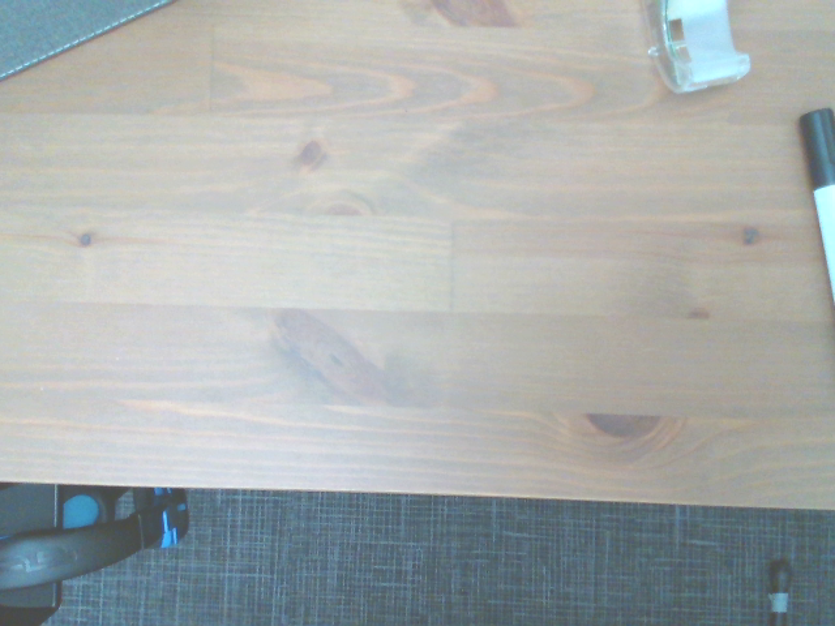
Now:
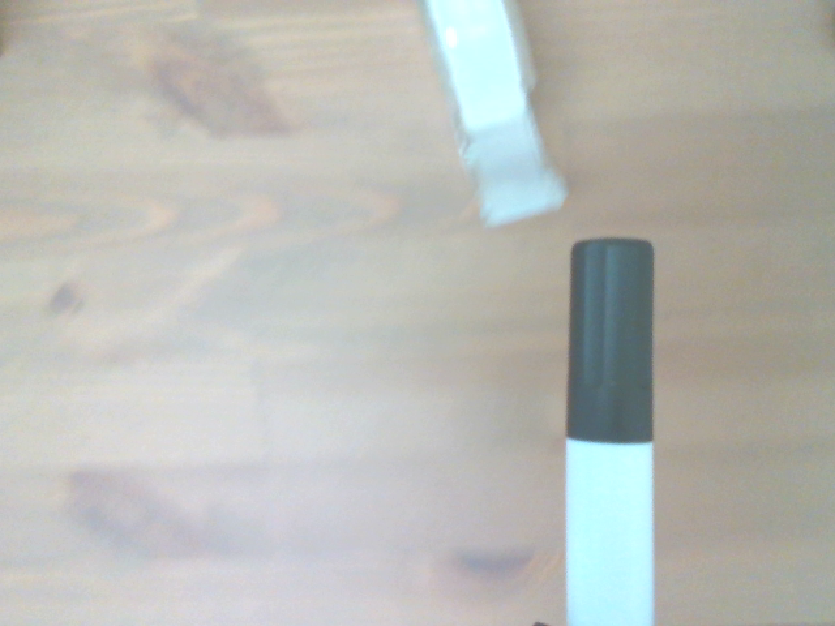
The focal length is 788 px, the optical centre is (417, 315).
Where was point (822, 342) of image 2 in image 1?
out of view
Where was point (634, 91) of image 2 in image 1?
[782, 23]
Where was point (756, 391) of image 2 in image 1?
out of view
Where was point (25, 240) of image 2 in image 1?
[283, 104]
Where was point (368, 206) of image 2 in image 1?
[566, 96]
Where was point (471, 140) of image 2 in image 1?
[679, 26]
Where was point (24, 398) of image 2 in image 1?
[263, 234]
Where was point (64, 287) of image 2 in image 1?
[310, 145]
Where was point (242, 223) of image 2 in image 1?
[462, 102]
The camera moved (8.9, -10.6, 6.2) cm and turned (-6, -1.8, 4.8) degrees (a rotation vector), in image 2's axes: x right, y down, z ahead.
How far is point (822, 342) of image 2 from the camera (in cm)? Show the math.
In image 1: out of view, so can't triangulate
Depth by eye ≈ 29.0 cm
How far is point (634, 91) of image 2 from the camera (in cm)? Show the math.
In image 1: (782, 23)
Lens distortion: small
With the camera's turn undone = (782, 23) rotated by (6, 1.8, -4.8) degrees = (800, -114)
Parallax in y = -114 − 91 = -205 px
Pixels from centre = -114 − 315 = -429 px
Depth = (focal length × move down − pixels from centre × move ahead) ÷ parallax = (788 × (-10.6) − (-429) × 6.2) ÷ (-205) = (-8352.8 − (-2659.8)) ÷ (-205) = -5693 ÷ (-205) = 27.8 cm
